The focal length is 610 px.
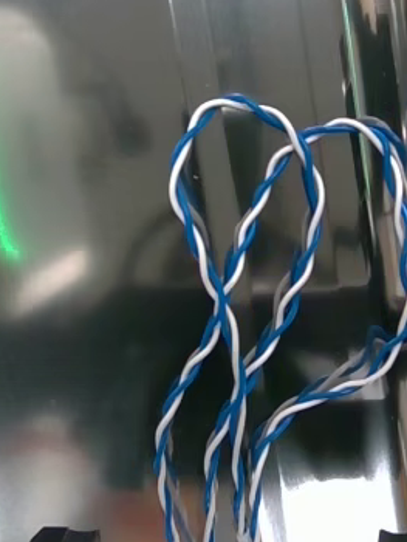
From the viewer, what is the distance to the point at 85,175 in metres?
0.113

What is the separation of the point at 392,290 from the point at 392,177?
0.84 inches

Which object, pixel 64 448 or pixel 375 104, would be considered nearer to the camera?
pixel 375 104

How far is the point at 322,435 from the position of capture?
4.76 inches

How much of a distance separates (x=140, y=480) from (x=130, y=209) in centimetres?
5.5

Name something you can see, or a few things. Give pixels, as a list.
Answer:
- blue-white cable [222, 312]

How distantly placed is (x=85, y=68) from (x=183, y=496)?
85 millimetres

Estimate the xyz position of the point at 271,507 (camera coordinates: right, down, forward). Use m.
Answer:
(0.014, 0.048, 0.125)

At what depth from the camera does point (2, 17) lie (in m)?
0.108

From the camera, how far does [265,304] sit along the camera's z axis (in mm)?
116

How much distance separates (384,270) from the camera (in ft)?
0.368

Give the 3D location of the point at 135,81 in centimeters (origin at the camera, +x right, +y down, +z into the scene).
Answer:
(-1.2, -3.4, 10.8)

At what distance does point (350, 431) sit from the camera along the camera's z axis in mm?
120

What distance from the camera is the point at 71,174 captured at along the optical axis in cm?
11.3

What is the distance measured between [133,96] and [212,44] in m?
0.017

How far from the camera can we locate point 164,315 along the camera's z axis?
118 millimetres
